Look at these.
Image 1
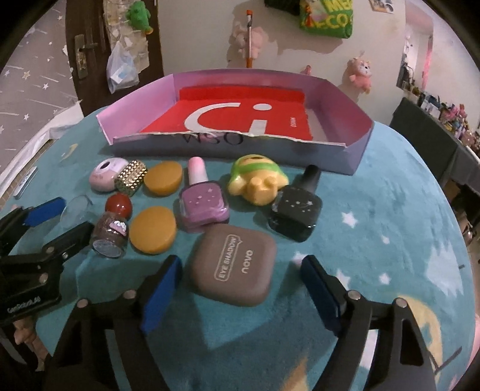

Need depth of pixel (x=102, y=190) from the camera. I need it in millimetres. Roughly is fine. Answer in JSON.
{"result_mm": 158}
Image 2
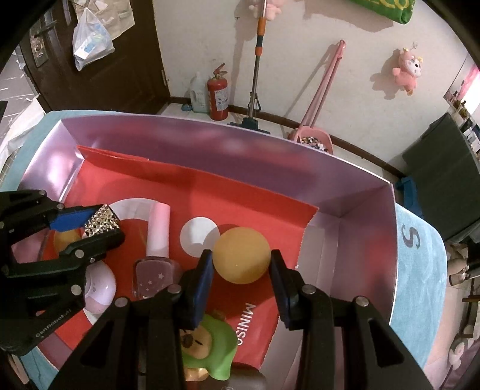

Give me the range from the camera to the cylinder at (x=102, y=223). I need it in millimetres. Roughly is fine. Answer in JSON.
{"result_mm": 117}
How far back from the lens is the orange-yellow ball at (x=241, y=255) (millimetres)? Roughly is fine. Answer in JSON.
{"result_mm": 109}
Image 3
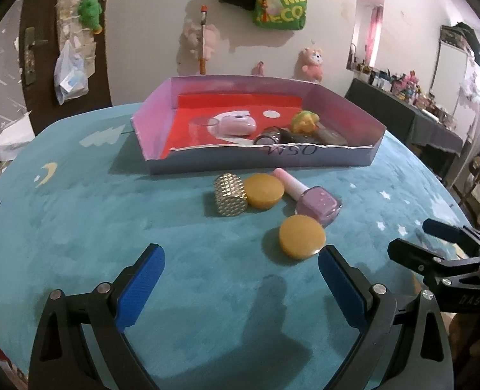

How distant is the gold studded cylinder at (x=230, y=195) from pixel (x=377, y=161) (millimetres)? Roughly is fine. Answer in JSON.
{"result_mm": 268}
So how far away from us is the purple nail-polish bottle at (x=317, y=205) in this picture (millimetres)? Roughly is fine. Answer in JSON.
{"result_mm": 163}
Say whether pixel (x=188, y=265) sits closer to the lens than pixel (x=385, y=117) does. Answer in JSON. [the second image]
{"result": true}
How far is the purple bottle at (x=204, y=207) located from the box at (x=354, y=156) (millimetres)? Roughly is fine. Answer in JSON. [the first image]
{"result_mm": 152}
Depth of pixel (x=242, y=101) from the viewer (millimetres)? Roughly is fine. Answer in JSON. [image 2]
{"result_mm": 1087}
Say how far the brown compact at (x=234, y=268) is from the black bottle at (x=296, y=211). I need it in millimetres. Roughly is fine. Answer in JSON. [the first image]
{"result_mm": 57}
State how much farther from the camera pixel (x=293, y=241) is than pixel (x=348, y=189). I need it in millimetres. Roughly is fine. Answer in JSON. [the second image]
{"result_mm": 26}
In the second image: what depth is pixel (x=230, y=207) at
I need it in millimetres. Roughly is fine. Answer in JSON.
{"result_mm": 144}
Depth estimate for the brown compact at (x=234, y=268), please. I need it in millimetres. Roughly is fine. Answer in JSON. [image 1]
{"result_mm": 100}
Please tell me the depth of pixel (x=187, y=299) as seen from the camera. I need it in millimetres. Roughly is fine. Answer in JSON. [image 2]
{"result_mm": 72}
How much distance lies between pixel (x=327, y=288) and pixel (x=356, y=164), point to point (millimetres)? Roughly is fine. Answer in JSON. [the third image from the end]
{"result_mm": 149}
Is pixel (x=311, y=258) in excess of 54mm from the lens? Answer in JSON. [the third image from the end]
{"result": true}
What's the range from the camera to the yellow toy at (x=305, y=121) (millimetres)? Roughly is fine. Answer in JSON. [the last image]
{"result_mm": 270}
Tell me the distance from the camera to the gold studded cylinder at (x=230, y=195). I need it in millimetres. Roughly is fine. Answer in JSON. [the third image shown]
{"result_mm": 160}
